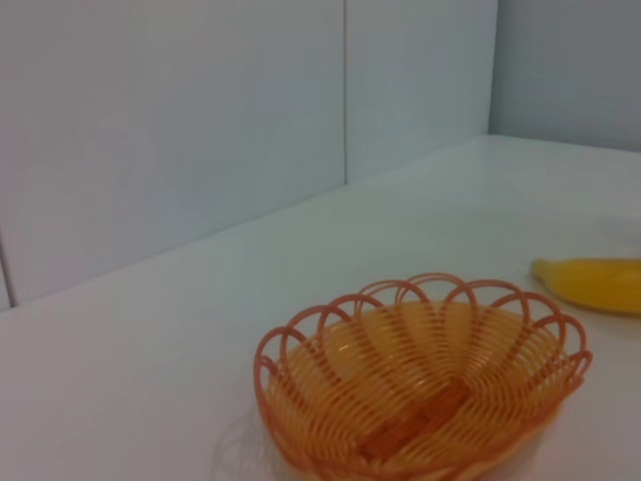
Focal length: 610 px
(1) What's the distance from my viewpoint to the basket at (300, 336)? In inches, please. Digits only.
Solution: 12.0
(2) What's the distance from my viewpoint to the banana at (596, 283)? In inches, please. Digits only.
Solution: 16.0
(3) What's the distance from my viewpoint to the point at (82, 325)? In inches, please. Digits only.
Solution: 16.6
